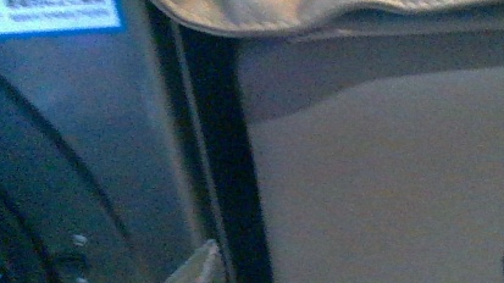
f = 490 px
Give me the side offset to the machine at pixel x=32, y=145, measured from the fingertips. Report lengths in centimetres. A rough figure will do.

left 15

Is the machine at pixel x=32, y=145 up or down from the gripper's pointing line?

down

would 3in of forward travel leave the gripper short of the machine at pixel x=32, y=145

yes

